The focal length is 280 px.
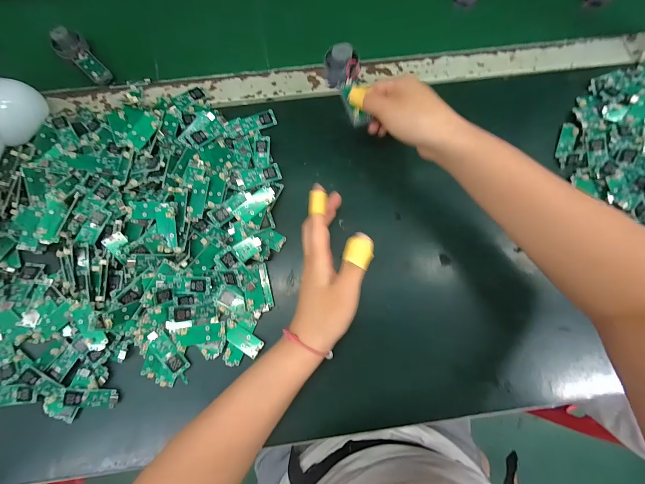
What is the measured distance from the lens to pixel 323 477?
1.052 ft

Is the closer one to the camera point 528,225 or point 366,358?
point 528,225

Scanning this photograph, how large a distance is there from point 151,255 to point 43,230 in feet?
0.38

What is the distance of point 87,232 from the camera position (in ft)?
1.00

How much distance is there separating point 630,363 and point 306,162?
34.1cm

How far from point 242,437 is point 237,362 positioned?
0.237 ft

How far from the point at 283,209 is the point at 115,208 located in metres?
0.19

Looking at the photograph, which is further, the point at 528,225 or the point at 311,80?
the point at 311,80

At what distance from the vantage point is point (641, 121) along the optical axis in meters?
0.33

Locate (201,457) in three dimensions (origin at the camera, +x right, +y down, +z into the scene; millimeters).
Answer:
(-100, 179, 231)

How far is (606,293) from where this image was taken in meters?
0.22

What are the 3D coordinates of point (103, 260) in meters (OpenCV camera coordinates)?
(-0.226, 0.019, 0.288)

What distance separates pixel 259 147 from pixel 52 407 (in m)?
0.34

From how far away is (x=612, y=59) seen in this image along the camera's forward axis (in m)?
0.39

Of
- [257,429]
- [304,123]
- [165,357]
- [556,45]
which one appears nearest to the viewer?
[257,429]

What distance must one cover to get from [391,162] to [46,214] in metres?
0.39

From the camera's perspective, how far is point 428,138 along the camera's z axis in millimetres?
257

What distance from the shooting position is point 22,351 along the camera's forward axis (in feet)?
0.95

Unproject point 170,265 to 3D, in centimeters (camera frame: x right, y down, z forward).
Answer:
(-16.0, 2.5, 29.3)

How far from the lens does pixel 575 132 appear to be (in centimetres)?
35.4

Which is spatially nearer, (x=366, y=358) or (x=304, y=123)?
(x=366, y=358)

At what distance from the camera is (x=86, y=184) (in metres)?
0.30

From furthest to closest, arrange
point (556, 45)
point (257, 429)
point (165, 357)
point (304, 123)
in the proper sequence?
point (556, 45) → point (304, 123) → point (165, 357) → point (257, 429)
